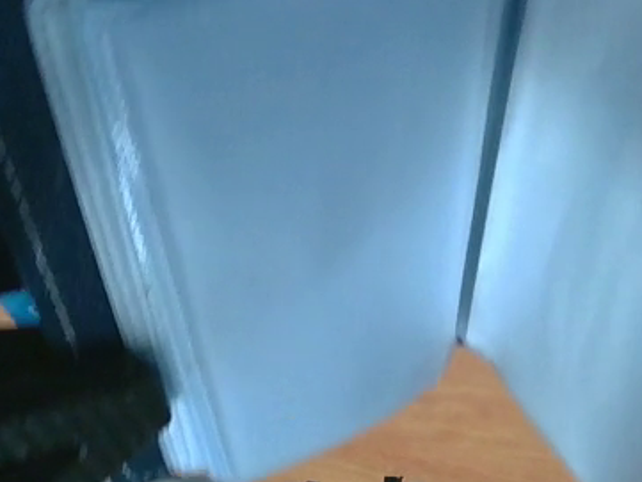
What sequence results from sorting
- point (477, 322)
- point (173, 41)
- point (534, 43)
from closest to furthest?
point (173, 41), point (534, 43), point (477, 322)

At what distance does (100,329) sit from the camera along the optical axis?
0.358 feet

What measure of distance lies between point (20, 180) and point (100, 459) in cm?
5.0

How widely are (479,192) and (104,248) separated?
0.202 feet

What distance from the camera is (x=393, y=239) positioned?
0.115m

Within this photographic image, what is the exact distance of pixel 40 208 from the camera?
0.094 meters

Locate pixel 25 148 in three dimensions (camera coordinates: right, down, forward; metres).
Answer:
(-0.037, -0.011, 0.089)

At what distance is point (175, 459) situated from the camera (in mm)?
129

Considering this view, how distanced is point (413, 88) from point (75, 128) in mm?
45

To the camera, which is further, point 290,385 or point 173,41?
point 290,385

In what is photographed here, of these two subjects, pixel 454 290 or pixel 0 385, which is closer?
pixel 0 385

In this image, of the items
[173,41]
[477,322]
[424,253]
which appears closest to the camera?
[173,41]

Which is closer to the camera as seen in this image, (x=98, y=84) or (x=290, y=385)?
(x=98, y=84)

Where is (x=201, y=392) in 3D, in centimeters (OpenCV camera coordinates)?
(-1.9, 2.5, 11.5)

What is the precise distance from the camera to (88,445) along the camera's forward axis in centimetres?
11.2

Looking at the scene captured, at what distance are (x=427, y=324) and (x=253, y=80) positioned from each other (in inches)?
2.66

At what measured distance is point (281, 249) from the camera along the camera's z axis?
0.346 ft

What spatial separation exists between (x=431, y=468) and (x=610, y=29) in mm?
159

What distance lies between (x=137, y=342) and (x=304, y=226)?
32 millimetres

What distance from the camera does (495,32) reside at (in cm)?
9.9

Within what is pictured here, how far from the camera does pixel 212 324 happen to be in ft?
0.349

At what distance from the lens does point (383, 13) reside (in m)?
0.090

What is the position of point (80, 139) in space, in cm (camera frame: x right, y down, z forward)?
(-2.9, -1.2, 8.7)
